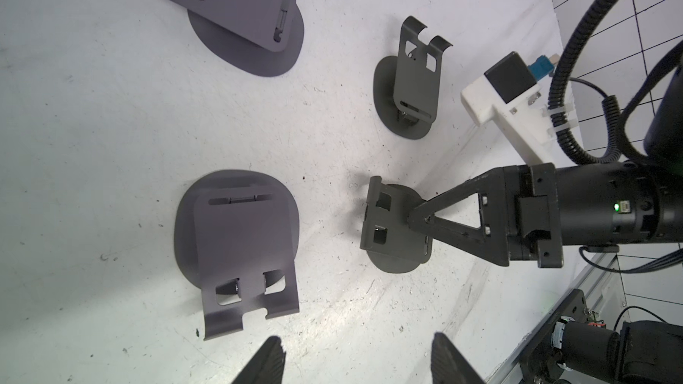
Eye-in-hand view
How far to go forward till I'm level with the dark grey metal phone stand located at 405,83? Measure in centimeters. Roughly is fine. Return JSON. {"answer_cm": 21}
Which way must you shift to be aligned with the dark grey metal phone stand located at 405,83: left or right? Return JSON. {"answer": "right"}
